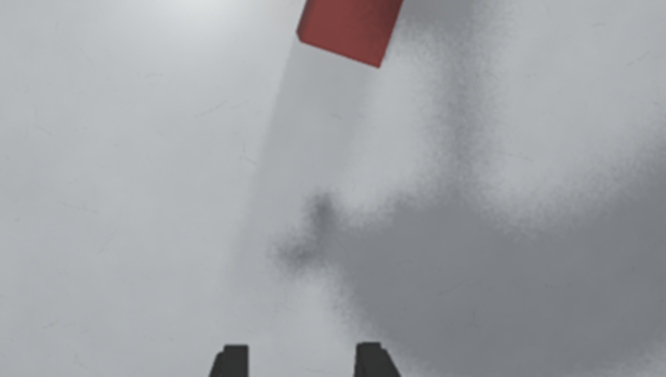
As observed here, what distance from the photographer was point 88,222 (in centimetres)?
32.9

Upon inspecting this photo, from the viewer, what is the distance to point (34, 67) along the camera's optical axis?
11.72 inches

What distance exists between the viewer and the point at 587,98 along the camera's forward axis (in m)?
0.333

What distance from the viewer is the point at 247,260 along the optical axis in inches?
13.57

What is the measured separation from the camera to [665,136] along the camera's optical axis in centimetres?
34.7

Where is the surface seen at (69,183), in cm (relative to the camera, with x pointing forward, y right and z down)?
(32.1, -14.4, -0.1)

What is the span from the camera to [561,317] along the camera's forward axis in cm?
38.0

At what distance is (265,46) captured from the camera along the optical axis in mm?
307

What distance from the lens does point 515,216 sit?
1.155ft

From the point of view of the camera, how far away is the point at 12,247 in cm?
33.0
